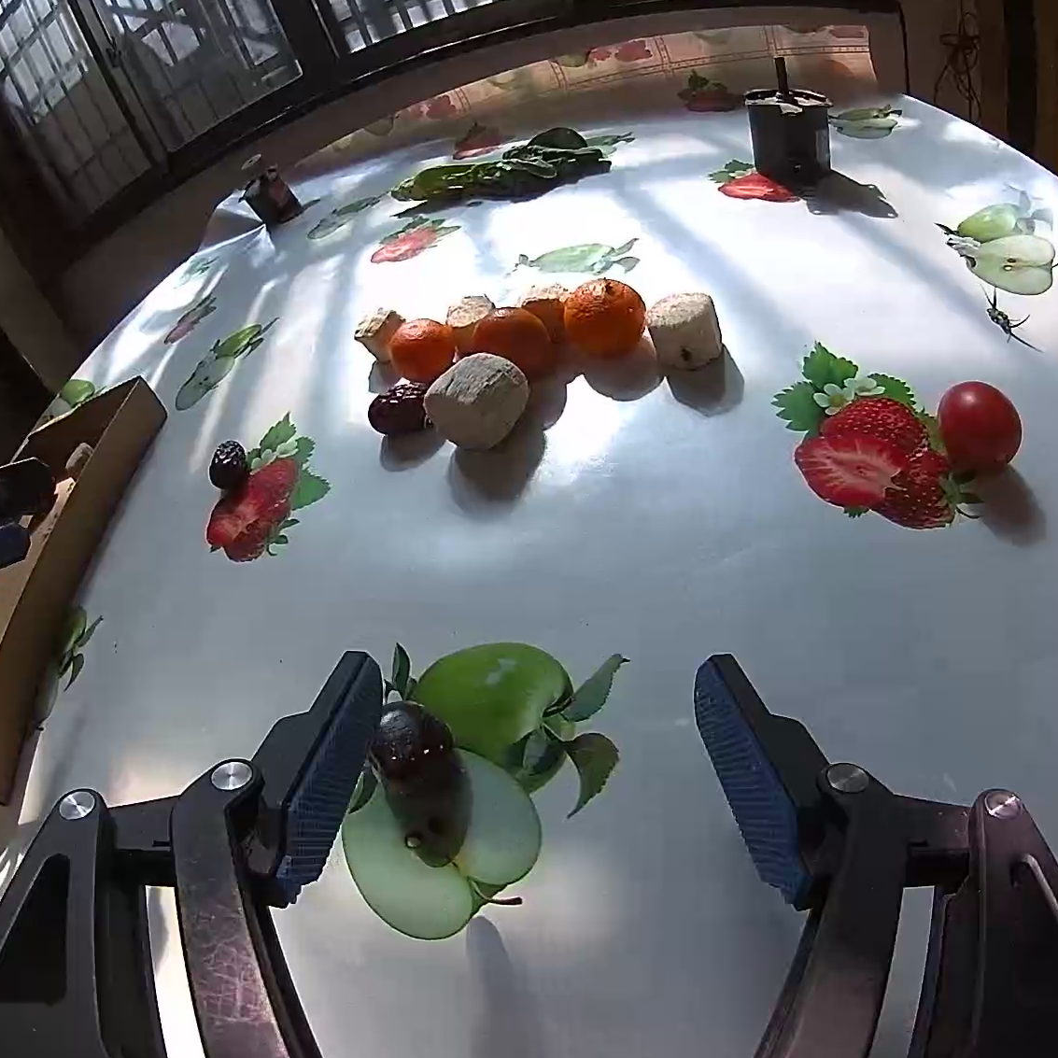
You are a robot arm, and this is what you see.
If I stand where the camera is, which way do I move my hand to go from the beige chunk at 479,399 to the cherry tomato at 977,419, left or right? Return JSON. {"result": "right"}
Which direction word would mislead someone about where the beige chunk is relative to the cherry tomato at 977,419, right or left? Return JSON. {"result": "right"}
